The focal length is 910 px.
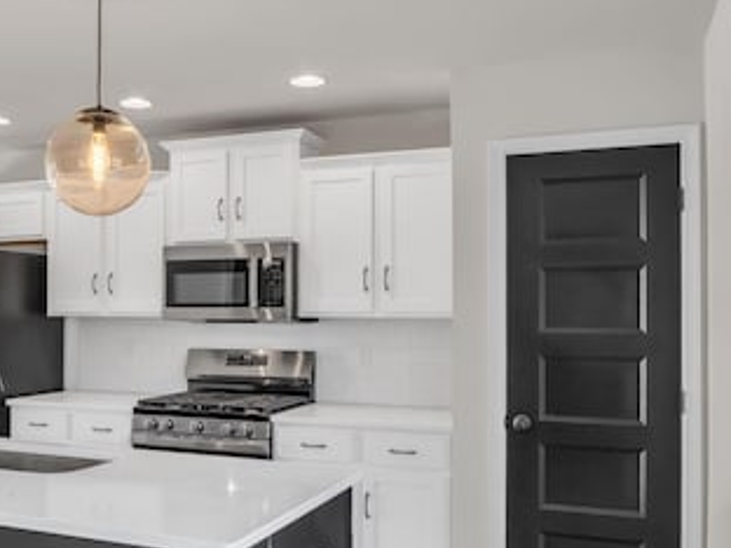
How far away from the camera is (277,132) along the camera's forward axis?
4.44 m

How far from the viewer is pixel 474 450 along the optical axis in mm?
3820

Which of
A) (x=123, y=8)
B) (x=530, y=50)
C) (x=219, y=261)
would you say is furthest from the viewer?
(x=219, y=261)

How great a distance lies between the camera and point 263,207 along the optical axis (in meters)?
4.49

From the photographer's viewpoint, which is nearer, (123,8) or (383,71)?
(123,8)

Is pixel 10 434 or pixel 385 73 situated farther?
pixel 10 434

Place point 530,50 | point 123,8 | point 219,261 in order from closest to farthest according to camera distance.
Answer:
point 123,8, point 530,50, point 219,261

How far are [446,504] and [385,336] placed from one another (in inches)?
42.6

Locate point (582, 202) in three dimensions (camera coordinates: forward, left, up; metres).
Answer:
(3.72, -0.85, 0.28)

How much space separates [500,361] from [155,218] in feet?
6.80

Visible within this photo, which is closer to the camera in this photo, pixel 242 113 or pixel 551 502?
pixel 551 502

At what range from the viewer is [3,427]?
4.89 m

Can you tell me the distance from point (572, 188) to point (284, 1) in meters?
1.41

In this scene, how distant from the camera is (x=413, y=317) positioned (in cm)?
430

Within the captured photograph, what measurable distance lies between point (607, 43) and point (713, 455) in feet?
5.11

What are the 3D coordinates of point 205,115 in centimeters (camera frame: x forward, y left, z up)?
(471, 84, 82)

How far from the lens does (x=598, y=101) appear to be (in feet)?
12.1

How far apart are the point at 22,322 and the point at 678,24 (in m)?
3.68

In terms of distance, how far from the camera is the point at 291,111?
4627 mm

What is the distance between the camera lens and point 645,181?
12.0ft

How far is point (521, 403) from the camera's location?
3.76 metres

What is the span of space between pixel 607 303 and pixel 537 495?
2.71 feet

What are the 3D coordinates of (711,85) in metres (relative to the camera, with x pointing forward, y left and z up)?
(3.30, -1.19, 0.65)
